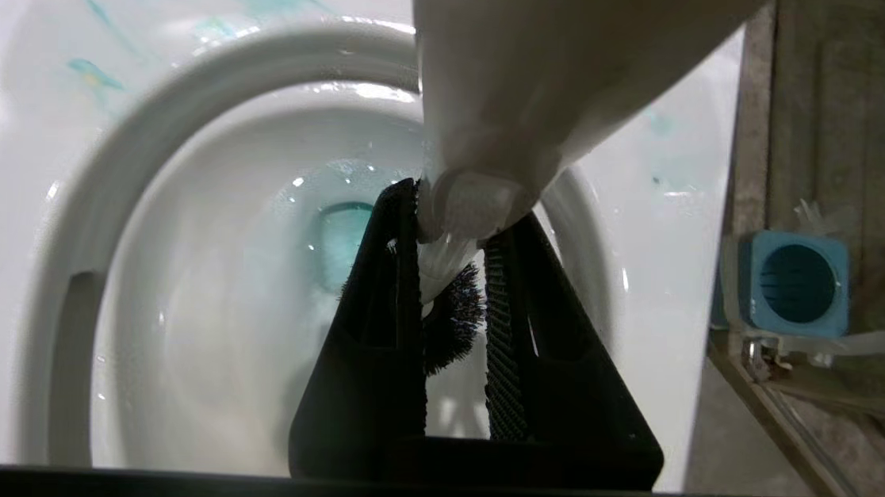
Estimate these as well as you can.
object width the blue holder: 0.107 m
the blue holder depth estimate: 0.517 m
